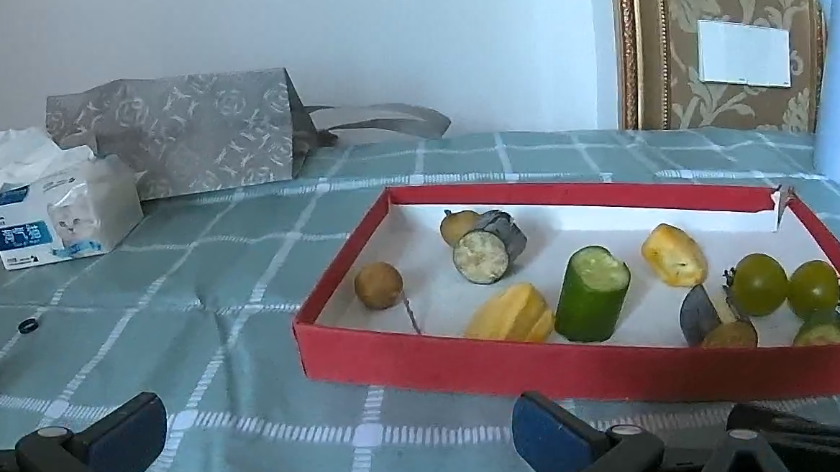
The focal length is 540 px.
Scanning the photo from the right edge inward, does the tissue pack show up earlier than the small brown fruit near column 379, row 284?
No.
Suppose a laser rangefinder on the camera measures both. Which reflection returns sooner, the tissue pack or the upright cucumber chunk?
The upright cucumber chunk.
To group a napkin with the tissue pack, which side of the photo, left or right, should it be placed on?
Left.
Sorting the image centre and the grey paper bag near column 181, row 136 by x descending, which comes first, the object or the centre?
The centre.
If the image were mirrored left to right before planning, on which side, left or right, would the shallow red box near column 598, row 362 appear?
Left.
